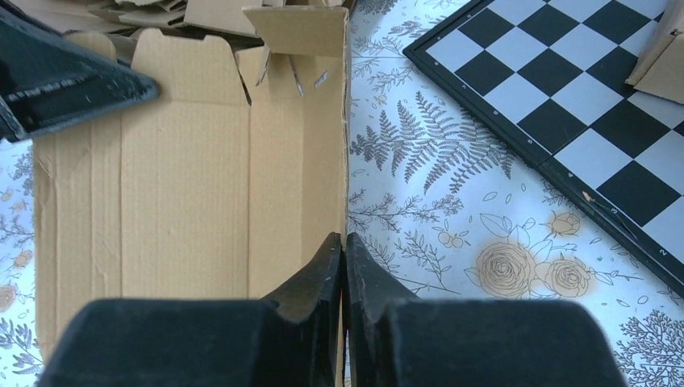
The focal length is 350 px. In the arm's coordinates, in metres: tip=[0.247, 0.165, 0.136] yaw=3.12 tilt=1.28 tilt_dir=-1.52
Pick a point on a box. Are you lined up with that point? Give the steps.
Box: at (656, 78)
Where the gripper would land if it went straight down: (384, 286)
Offset right in the picture: about 0.201 m
Offset up in the picture: about 0.129 m
Picture right, in the arm's axes = (cos(yaw), sin(yaw)) = (cos(3.12), sin(3.12)) = (-1.000, 0.022)
Picture up, in the arm's axes = (-sin(yaw), cos(yaw)) = (-0.022, -1.000)
Move = offset right * picture right + offset up * picture up = 0.201 * (-1.000, 0.022) + 0.129 * (-0.022, -1.000) = (-0.204, -0.125) m
New position = tip + move = (0.247, 0.165) + (-0.204, -0.125) = (0.043, 0.040) m
Length of the move = sqrt((-0.204)^2 + (-0.125)^2) = 0.239 m
Lined up (within 0.02 m)? 0.239 >= 0.02, so no
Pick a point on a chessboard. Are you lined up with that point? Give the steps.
Chessboard: at (531, 60)
Where the gripper would land if it went straight down: (384, 286)
Offset right in the picture: about 0.133 m
Offset up in the picture: about 0.176 m
Picture right, in the arm's axes = (cos(yaw), sin(yaw)) = (cos(3.12), sin(3.12)) = (-1.000, 0.022)
Picture up, in the arm's axes = (-sin(yaw), cos(yaw)) = (-0.022, -1.000)
Move = offset right * picture right + offset up * picture up = 0.133 * (-1.000, 0.022) + 0.176 * (-0.022, -1.000) = (-0.137, -0.173) m
New position = tip + move = (0.247, 0.165) + (-0.137, -0.173) = (0.110, -0.008) m
Length of the move = sqrt((-0.137)^2 + (-0.173)^2) = 0.221 m
Lined up (within 0.02 m)? 0.221 >= 0.02, so no
